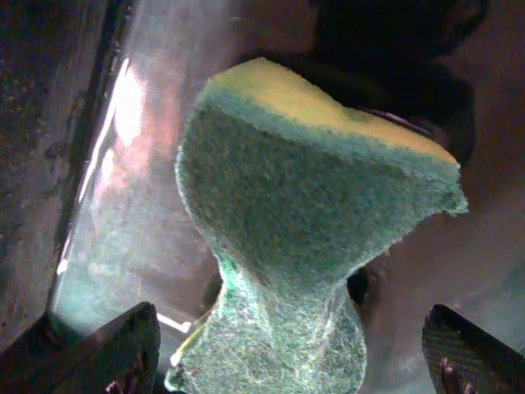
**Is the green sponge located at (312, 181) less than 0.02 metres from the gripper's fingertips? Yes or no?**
no

